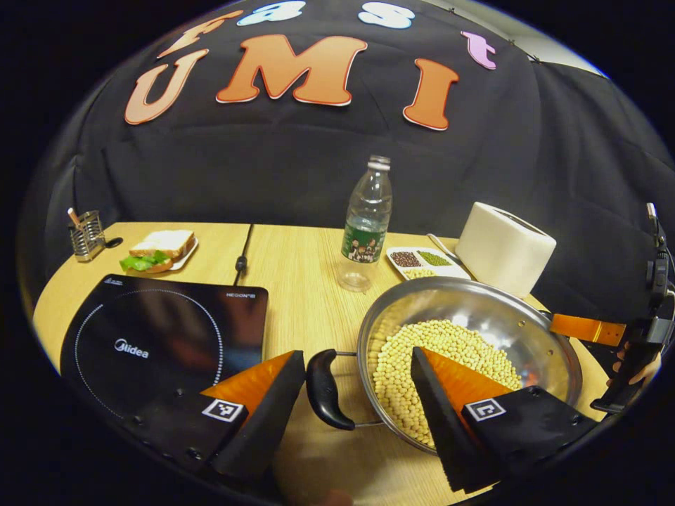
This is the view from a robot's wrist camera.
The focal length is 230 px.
The sandwich plate seen at (x=159, y=251) is how far from the camera?
1: 0.621 meters
2: 0.300 meters
2
Along the viewing direction, how far away is the steel pot seen at (x=500, y=316)?
1: 0.827 meters
2: 1.534 meters
3: 0.446 meters
4: 0.241 meters
4
Depth reading at the white toaster seen at (x=504, y=246)?
1: 0.103 meters
2: 0.625 meters
3: 0.188 meters
4: 0.343 meters
4
How far do you reckon the white toaster seen at (x=504, y=246) is from the point at (x=448, y=377)?
1: 0.181 meters
2: 0.370 meters
2
Ranking the point at (x=448, y=377) and the point at (x=489, y=393) by distance from the camera, which comes out farther?
1: the point at (x=448, y=377)
2: the point at (x=489, y=393)
1
For the log: distance between the steel pot seen at (x=500, y=316) and the sandwich plate seen at (x=159, y=251)?
1: 0.774 meters
2: 1.091 meters
3: 0.390 meters
4: 0.549 meters
4
